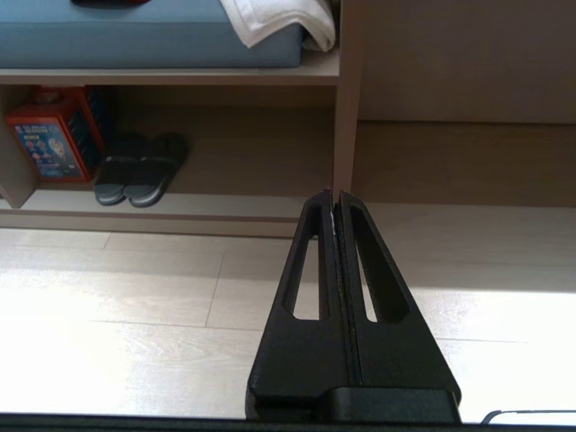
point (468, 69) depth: 114.5 centimeters
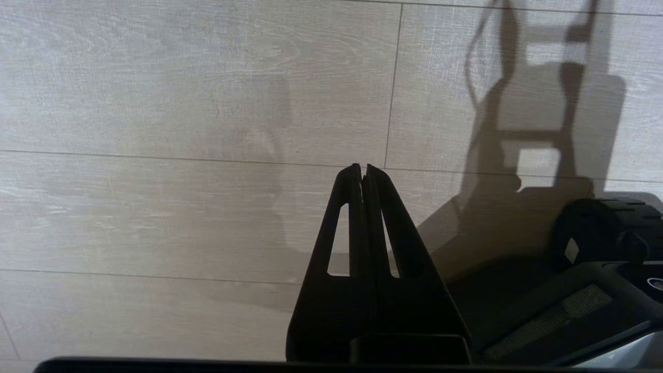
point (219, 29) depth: 38.7 centimeters
